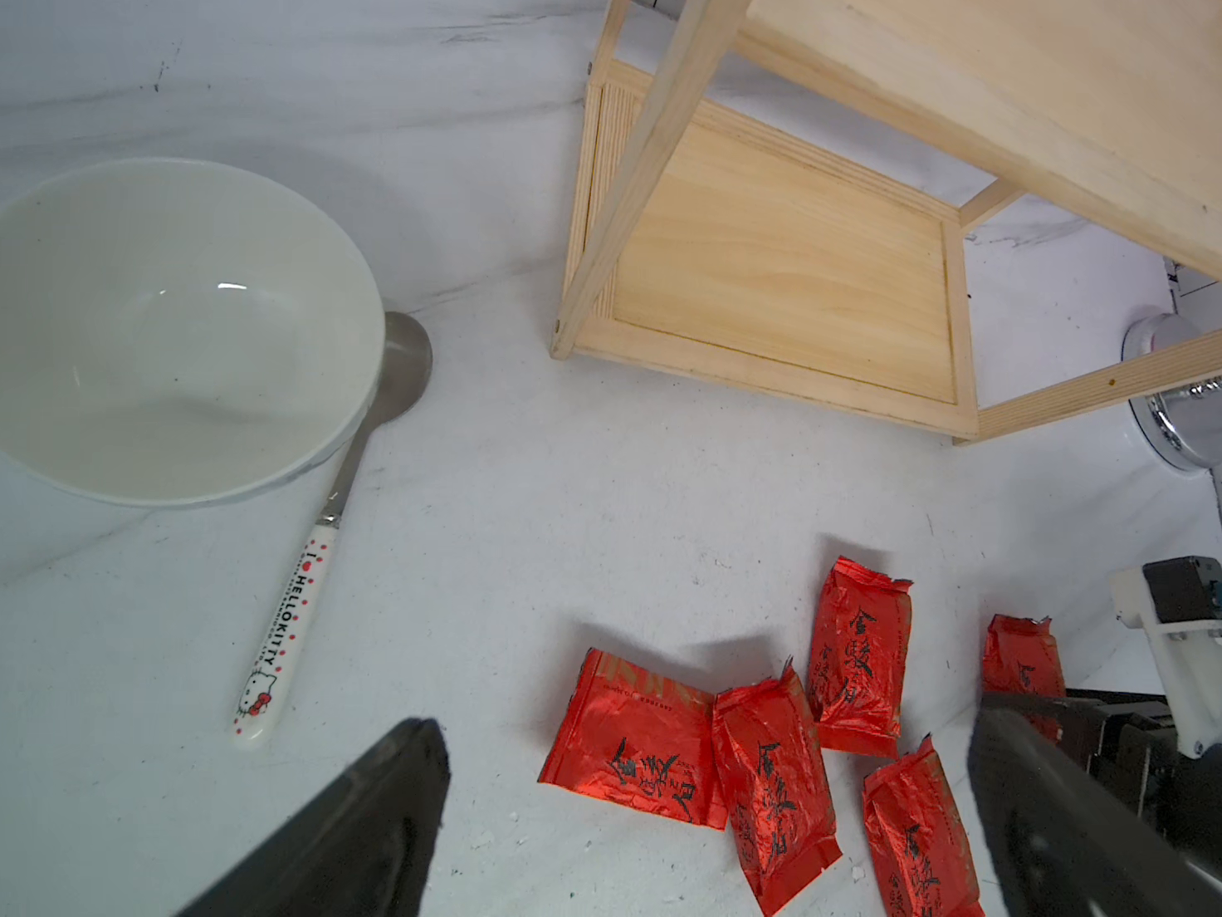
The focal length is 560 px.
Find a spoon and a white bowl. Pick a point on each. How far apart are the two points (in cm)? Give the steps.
Spoon: at (300, 601), depth ~ 23.2 cm
White bowl: at (153, 325), depth ~ 23.1 cm
Offset across the image ~ 12.3 cm
Depth offset = 23.2 - 23.1 = 0.1 cm
Distance = sqrt(offset across the image**2 + depth offset**2) = sqrt(12.3**2 + 0.1**2) = 12.3 cm
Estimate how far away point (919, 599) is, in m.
0.374
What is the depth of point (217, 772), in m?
0.215
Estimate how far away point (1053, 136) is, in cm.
16.1
